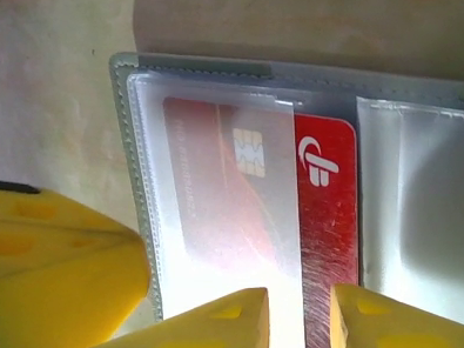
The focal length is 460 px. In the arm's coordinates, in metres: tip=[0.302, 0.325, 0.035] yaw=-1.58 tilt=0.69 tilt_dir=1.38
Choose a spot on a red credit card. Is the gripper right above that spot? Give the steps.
Red credit card: pixel (329, 199)
Spot straight below the gripper: (341, 271)
Gap right in the picture ≈ -0.003 m
Gap up in the picture ≈ 0.018 m
Picture right, in the arm's axes = (cos(yaw), sin(yaw)) = (cos(-1.58), sin(-1.58)) = (-0.009, -1.000)
Picture up, in the arm's axes = (-sin(yaw), cos(yaw)) = (1.000, -0.009)
Move = gap right × picture right + gap up × picture up = -0.003 × (-0.009, -1.000) + 0.018 × (1.000, -0.009) = (0.018, 0.003) m
Goal = tip + move = (0.302, 0.325) + (0.018, 0.003) = (0.320, 0.328) m
Length of the move = √(0.018² + 0.003²) = 0.018 m
Lined up (within 0.02 m)? 0.018 < 0.02, so yes
